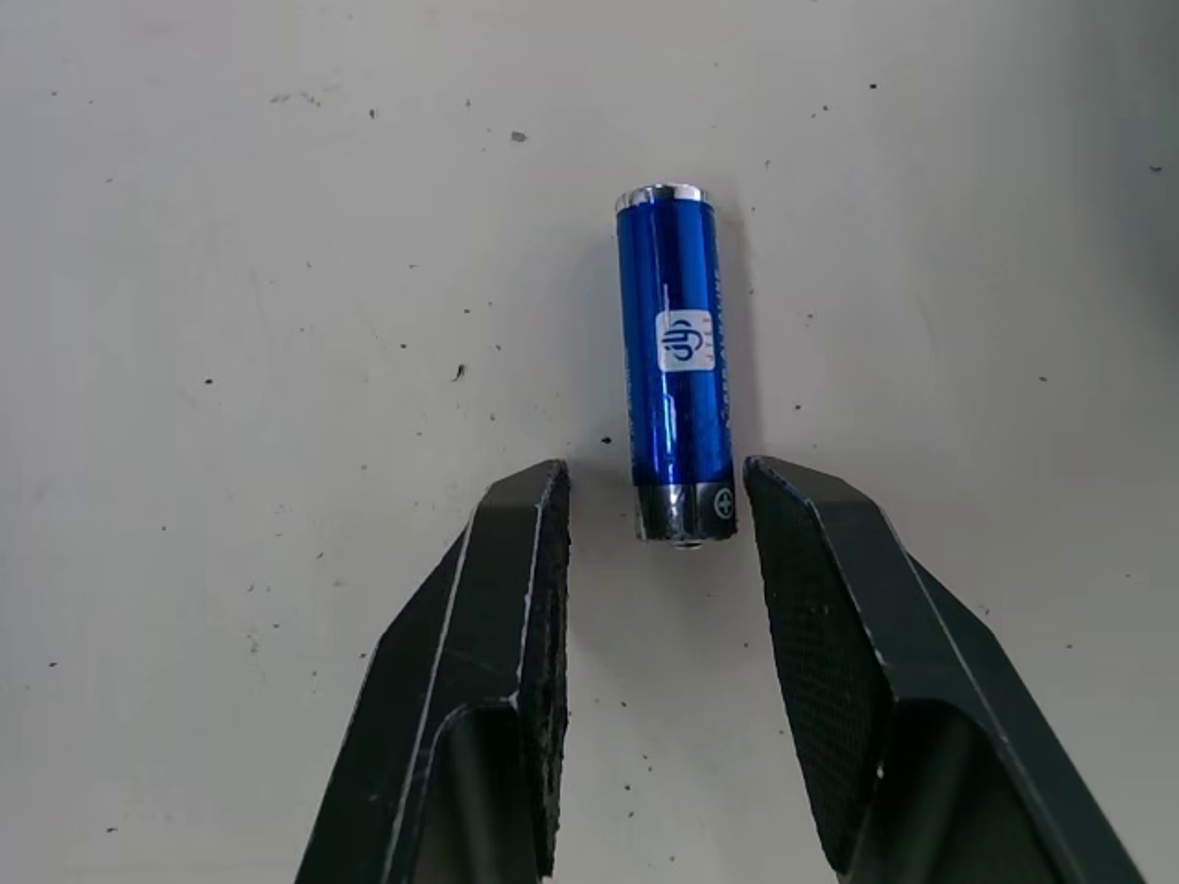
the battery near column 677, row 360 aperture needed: 0.013 m
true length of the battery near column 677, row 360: 0.049 m
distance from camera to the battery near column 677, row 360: 0.096 m
